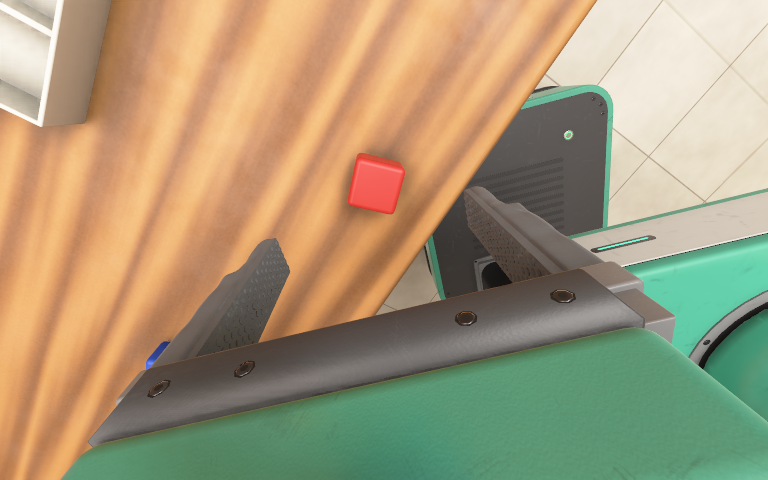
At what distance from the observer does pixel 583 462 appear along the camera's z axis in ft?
0.127

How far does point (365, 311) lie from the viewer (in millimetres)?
299

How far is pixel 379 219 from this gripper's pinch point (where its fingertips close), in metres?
0.077

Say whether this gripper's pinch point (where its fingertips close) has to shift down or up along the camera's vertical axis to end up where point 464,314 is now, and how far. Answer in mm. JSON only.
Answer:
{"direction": "down", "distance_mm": 21}

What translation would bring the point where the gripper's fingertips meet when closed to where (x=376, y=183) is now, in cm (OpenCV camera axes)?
(0.1, -3.5, 3.5)

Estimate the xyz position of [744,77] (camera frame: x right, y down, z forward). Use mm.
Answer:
(1058, -477, 922)

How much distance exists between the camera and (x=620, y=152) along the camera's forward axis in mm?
996

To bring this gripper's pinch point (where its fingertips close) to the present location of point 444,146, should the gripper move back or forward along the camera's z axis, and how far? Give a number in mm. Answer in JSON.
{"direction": "forward", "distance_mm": 54}

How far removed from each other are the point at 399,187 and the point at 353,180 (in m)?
0.033

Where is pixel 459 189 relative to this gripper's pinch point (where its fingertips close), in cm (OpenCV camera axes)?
(6.8, -3.6, 6.9)

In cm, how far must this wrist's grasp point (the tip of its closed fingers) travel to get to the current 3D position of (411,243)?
9.2

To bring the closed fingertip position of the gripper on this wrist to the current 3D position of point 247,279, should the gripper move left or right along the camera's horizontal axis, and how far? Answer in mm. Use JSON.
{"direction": "left", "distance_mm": 55}

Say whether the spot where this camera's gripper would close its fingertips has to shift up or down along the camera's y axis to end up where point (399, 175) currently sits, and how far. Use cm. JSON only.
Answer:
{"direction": "up", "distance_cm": 4.0}

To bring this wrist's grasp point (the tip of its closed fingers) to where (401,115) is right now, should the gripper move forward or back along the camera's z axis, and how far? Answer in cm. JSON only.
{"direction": "forward", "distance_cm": 4.3}

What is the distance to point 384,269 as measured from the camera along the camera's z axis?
28.1cm

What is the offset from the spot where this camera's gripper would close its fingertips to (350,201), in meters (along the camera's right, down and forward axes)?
(-0.018, -0.023, 0.040)

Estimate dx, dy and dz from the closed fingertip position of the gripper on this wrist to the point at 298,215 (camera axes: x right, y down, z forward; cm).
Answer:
(-6.3, -1.5, 7.1)

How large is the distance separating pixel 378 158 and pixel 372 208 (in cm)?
3.7

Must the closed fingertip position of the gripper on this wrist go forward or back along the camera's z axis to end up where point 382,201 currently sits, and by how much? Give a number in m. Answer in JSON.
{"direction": "forward", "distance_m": 0.040}

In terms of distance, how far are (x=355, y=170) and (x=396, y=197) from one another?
1.36 inches
